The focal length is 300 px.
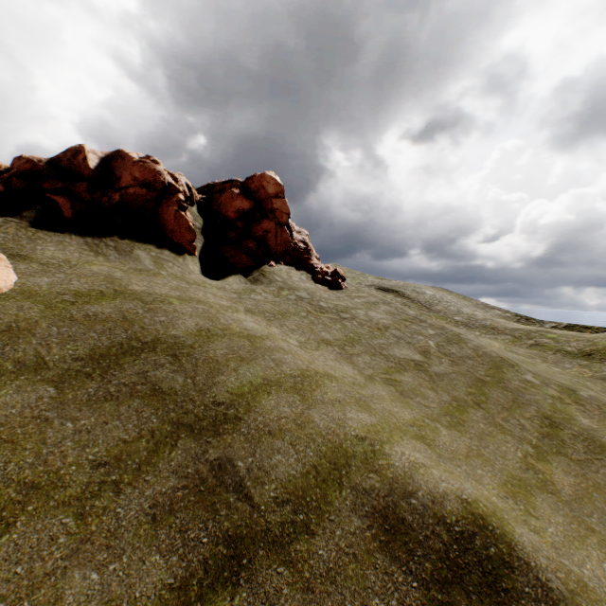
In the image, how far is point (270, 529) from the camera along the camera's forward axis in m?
6.40

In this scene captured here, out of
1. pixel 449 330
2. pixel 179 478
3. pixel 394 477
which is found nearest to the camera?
pixel 179 478

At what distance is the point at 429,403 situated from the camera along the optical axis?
44.9 ft

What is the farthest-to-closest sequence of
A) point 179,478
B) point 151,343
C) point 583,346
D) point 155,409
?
point 583,346, point 151,343, point 155,409, point 179,478

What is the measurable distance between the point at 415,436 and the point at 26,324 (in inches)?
505

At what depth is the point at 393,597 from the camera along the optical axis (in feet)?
19.3

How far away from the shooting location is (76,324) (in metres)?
9.98

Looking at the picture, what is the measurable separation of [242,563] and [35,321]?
9.10 metres

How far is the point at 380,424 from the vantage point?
32.7 feet

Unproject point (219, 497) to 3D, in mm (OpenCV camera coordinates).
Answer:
(-1885, 4377, 6816)

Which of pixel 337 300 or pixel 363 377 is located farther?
pixel 337 300

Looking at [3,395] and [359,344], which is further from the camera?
[359,344]

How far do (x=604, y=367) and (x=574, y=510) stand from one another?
22.7 metres

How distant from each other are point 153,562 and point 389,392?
1027 cm

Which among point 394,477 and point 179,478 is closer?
point 179,478

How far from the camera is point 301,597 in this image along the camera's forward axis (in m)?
5.64

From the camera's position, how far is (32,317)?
944 centimetres

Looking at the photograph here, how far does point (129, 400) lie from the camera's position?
27.8ft

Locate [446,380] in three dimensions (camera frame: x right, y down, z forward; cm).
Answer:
(758, 408, 1602)

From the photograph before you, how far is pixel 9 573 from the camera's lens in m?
5.18

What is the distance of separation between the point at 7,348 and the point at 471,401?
17.8 metres

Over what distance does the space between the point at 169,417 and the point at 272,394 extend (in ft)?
9.91

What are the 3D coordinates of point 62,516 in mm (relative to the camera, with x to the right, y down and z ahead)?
(-4772, 4228, 6000)
